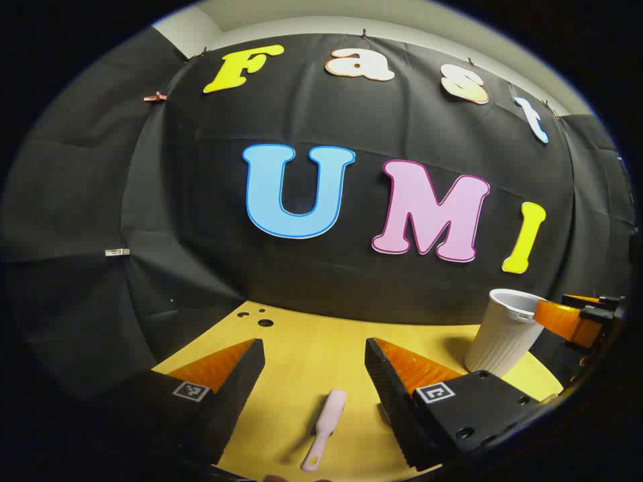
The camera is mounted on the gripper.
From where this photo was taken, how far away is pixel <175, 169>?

Around 57.8 centimeters.

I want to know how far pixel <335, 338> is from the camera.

About 56.8 centimeters from the camera.

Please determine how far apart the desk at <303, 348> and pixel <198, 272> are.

It comes to 47.5 centimeters.

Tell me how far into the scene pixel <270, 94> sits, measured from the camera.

Looks like 48.2 centimeters.

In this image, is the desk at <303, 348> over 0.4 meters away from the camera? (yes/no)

Yes.

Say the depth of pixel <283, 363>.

Close to 42.9 centimeters.

